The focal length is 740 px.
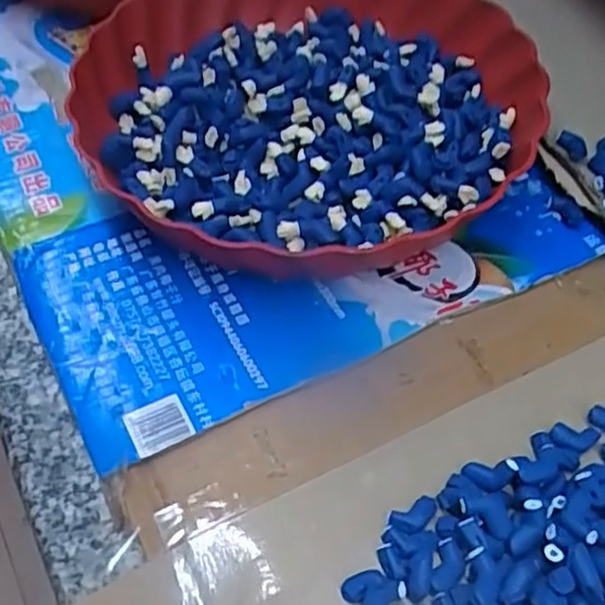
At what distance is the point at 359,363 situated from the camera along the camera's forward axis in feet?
1.15

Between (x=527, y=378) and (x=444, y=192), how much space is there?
0.332 feet

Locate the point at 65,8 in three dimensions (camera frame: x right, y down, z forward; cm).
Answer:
(-16.7, -20.5, 53.4)

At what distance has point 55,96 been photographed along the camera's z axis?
1.611ft

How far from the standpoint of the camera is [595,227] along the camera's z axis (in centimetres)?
39.8

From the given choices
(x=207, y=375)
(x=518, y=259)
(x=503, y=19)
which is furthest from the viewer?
(x=503, y=19)

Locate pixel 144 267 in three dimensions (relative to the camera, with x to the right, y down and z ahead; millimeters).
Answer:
(-82, -18, 382)

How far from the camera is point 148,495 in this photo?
308mm

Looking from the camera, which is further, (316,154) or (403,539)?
(316,154)

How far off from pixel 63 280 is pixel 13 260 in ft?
0.12

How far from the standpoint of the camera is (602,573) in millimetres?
268

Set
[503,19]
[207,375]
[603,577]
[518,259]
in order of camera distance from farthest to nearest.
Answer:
[503,19] > [518,259] > [207,375] > [603,577]

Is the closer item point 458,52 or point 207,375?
point 207,375

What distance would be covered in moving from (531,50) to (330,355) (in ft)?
0.68

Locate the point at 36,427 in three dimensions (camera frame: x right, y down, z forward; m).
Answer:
(-0.122, 0.057, 0.332)

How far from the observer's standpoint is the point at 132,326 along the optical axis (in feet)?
1.18

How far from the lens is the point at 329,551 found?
28.9cm

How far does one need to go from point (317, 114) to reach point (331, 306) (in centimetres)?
11.2

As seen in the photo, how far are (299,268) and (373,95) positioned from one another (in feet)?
0.41

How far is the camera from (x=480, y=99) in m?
0.44

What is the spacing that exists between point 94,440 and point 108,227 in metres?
0.13

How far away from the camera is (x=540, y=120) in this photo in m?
0.39

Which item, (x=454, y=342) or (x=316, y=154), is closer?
(x=454, y=342)
